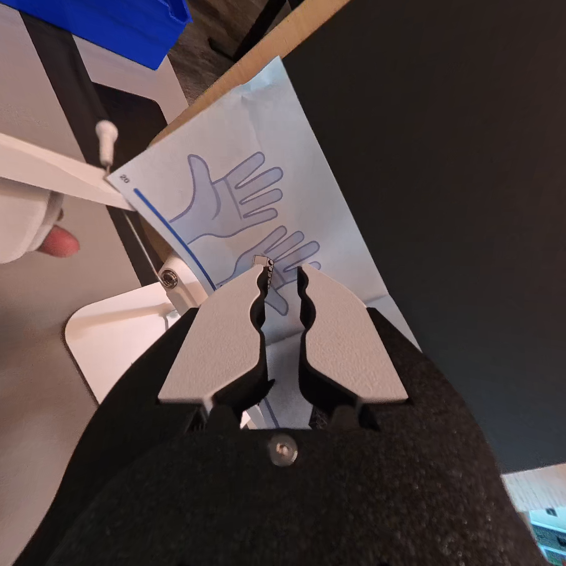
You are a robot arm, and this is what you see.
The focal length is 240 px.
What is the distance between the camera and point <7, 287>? The depth is 21.2 centimeters.
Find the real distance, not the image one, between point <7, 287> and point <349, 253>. 29.5 centimeters or so.
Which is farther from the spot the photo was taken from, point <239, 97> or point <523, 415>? That would be point <523, 415>.
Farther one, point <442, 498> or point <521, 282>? Probably point <521, 282>.
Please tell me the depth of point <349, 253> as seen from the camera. Around 13.5 centimeters.
